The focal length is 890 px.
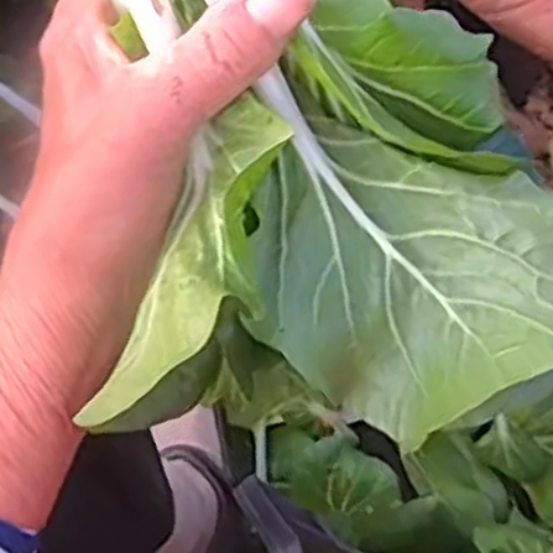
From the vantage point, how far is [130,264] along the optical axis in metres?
0.254

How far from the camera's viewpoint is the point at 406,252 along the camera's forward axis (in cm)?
25.3

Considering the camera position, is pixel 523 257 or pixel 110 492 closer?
pixel 523 257

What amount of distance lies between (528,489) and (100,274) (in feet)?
1.827

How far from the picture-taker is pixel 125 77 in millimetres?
244

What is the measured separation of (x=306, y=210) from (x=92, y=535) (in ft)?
0.797

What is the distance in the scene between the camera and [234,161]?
0.809ft

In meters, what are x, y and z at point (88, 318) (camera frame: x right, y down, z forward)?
(-0.055, 0.012, 0.255)

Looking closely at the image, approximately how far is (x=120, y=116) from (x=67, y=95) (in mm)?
28

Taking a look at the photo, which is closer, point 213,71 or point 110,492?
point 213,71

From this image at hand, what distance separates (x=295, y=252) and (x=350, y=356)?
33mm

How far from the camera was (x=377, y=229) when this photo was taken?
254mm

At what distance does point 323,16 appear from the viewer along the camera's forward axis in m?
0.245

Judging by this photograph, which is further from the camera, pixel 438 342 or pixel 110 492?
pixel 110 492

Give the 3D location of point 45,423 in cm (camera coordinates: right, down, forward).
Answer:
(-6.7, 4.3, 25.7)

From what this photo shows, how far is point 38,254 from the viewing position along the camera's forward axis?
249mm

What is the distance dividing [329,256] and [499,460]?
1.685 ft

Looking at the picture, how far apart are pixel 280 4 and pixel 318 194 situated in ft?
0.178

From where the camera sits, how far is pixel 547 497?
0.724 meters

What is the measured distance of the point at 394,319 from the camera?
0.253 meters

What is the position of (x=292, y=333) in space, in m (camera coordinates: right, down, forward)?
(0.004, 0.015, 0.241)
